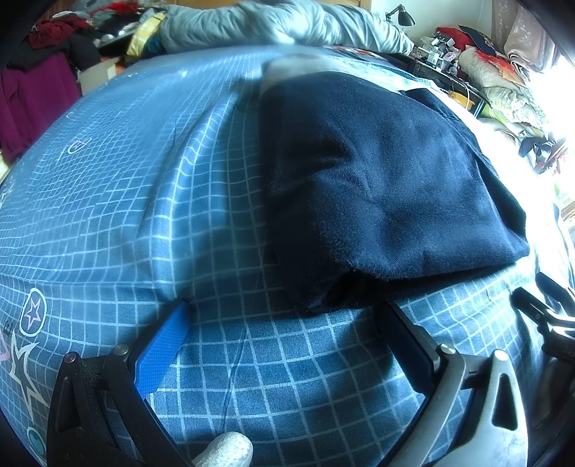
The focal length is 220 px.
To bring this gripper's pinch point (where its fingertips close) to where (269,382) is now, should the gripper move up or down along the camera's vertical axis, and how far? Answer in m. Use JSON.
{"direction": "down", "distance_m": 0.022}

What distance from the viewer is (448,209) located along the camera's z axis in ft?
0.31

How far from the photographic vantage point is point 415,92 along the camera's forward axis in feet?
0.72

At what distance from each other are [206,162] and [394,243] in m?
0.13

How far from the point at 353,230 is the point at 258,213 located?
0.06m

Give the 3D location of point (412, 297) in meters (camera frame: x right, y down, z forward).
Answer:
(0.065, 0.029, 0.099)

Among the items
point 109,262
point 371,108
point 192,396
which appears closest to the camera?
point 192,396

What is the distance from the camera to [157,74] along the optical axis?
337 millimetres

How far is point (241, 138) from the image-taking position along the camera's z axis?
0.516ft

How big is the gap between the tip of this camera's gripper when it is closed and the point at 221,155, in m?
0.10

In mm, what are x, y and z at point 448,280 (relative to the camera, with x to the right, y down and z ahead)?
(92, 23, 99)

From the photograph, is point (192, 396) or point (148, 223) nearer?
point (192, 396)

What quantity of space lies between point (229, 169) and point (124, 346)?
0.383 feet

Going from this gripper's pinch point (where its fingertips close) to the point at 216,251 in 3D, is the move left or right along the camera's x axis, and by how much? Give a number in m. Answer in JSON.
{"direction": "left", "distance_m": 0.033}

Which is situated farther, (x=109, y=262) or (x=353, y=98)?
(x=353, y=98)

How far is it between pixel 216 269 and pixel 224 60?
55.0cm

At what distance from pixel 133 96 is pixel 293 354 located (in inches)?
16.69

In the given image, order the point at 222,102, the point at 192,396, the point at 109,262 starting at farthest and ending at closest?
1. the point at 222,102
2. the point at 109,262
3. the point at 192,396

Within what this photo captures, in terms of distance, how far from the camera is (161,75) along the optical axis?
1.081 ft

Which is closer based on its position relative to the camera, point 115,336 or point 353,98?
point 115,336

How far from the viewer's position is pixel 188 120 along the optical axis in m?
0.19

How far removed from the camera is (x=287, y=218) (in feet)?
0.30

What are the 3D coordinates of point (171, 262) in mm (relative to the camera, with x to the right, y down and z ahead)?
(-55, 11, 97)

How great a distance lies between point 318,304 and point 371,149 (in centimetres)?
7.9

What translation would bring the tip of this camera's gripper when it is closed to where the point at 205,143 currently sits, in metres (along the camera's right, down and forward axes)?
(-0.061, -0.109, 0.020)

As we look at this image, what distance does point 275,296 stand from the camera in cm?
9.5

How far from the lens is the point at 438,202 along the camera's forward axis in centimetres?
9.6
